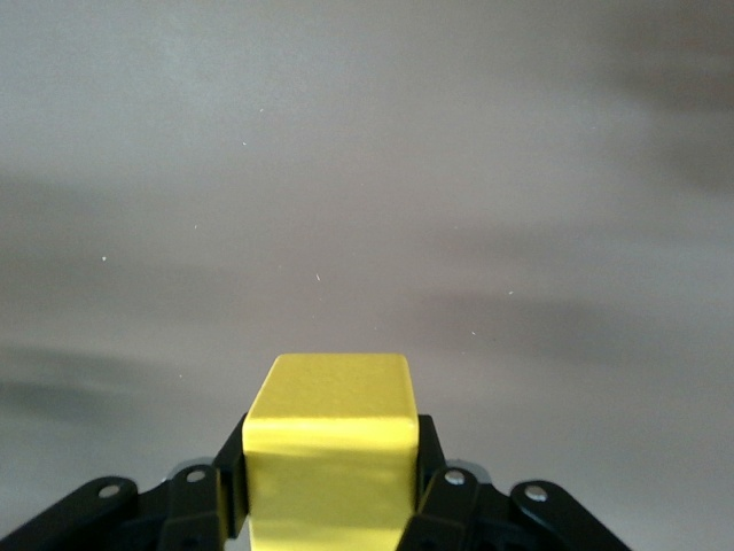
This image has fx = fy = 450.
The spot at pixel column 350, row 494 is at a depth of 4.8 in.
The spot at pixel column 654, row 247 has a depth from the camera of 16.4 in.
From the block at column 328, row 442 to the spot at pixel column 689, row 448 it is 20.8 in.
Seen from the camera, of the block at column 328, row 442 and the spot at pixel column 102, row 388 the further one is the spot at pixel column 102, row 388.
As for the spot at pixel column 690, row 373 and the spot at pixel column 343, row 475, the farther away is the spot at pixel column 690, row 373.
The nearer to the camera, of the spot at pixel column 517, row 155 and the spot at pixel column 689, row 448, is the spot at pixel column 517, row 155.
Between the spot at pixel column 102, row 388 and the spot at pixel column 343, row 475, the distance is 18.8 in.
